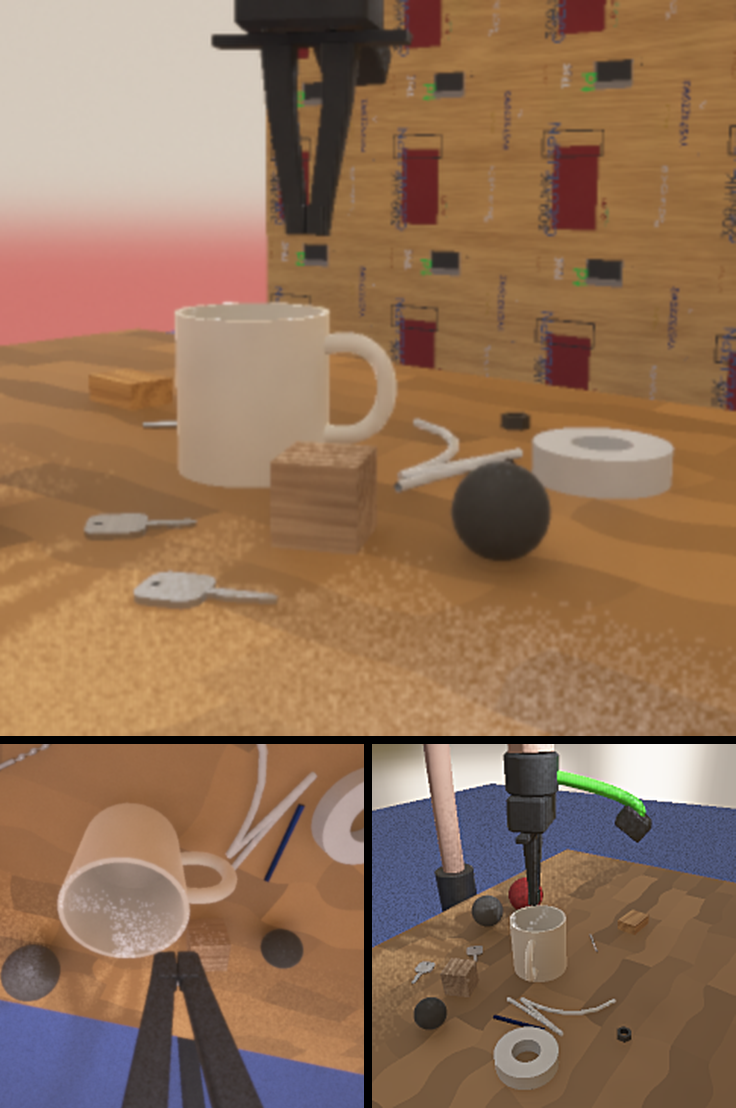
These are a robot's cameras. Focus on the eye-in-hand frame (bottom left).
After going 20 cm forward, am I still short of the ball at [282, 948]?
no
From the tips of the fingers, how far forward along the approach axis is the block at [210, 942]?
9.4 cm
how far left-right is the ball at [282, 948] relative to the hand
11.2 cm right
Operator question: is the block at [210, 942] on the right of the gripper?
yes
